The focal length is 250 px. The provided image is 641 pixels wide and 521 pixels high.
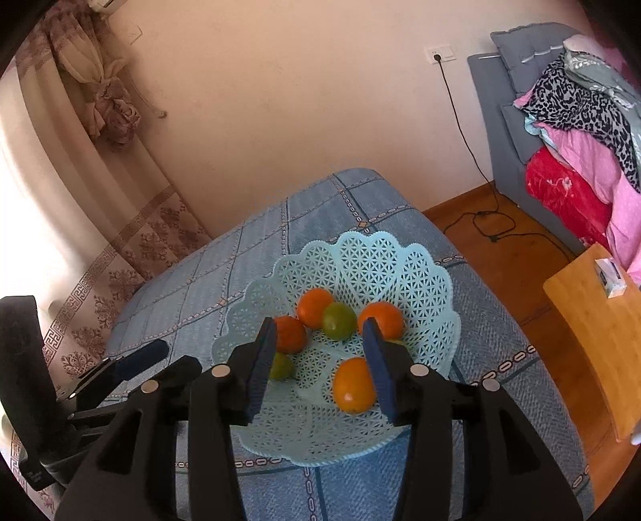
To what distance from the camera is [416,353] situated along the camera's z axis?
16.6 cm

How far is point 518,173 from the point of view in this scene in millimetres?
931

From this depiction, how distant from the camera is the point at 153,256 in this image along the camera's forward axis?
0.836 m

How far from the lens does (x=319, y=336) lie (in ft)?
0.775

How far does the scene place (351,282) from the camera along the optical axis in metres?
0.254

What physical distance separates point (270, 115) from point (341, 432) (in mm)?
1157

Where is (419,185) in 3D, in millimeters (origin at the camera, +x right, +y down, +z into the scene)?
(558, -425, 1222)

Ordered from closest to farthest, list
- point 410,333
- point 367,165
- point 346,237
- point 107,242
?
point 410,333 → point 346,237 → point 107,242 → point 367,165

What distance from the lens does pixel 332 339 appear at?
8.29 inches

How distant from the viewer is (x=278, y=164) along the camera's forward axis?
1.102m

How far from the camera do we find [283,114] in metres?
0.961

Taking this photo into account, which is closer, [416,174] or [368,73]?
[368,73]

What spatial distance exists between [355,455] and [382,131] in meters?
1.229

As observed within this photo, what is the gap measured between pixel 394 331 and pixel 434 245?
13.0 cm

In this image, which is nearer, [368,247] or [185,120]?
[368,247]

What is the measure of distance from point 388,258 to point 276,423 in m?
0.175

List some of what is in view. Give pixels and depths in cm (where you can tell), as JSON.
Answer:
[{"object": "patterned beige curtain", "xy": [100, 217]}, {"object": "pale blue latticed plastic basket", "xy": [405, 277], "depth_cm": 20.9}]

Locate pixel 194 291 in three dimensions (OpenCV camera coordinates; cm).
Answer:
(-24.5, 5.6, 44.6)
